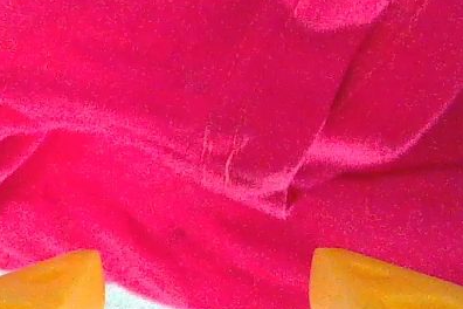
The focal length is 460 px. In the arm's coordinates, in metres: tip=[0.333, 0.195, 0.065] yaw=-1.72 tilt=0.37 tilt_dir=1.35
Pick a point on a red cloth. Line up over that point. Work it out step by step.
Red cloth: at (201, 50)
Where the gripper would land: (258, 165)
Gap right in the picture ≈ -0.013 m
Gap up in the picture ≈ 0.034 m
Picture right, in the arm's axes = (cos(yaw), sin(yaw)) = (cos(-1.72), sin(-1.72)) = (-0.149, -0.989)
Picture up, in the arm's axes = (-sin(yaw), cos(yaw)) = (0.989, -0.149)
Move = gap right * picture right + gap up * picture up = -0.013 * (-0.149, -0.989) + 0.034 * (0.989, -0.149) = (0.036, 0.008) m
New position = tip + move = (0.333, 0.195) + (0.036, 0.008) = (0.369, 0.203) m
Distance to move = sqrt(0.036^2 + 0.008^2) = 0.037 m
Lined up before moving (within 0.02 m)? 0.037 >= 0.02, so no
